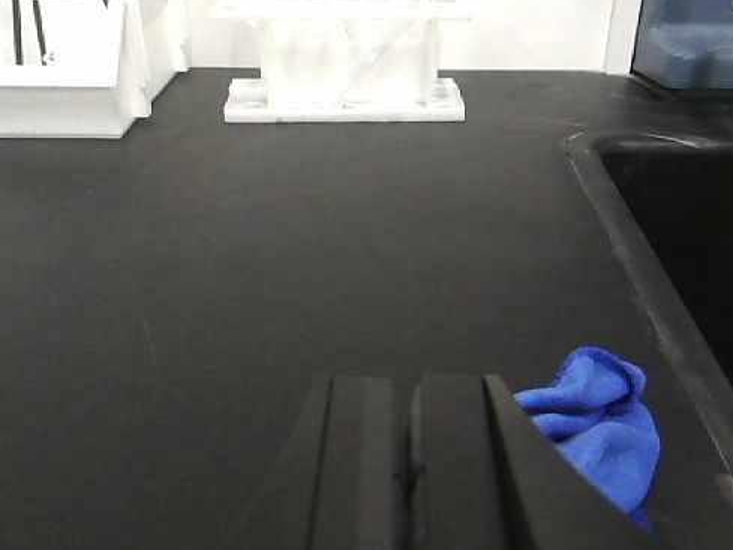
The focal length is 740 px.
Is the spot at (210, 394) farther from the camera than the spot at (634, 297)? Format: JSON
=> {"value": false}
Is the cloth at pixel (598, 420) farther from the camera than the spot at (332, 54)? Format: JSON
=> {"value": false}
Is the spot at (258, 180) farther from the camera than the spot at (227, 336)? Format: JSON
=> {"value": true}
Is the spot at (586, 54) farther from the camera than the spot at (444, 309)? Format: JSON
=> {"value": true}
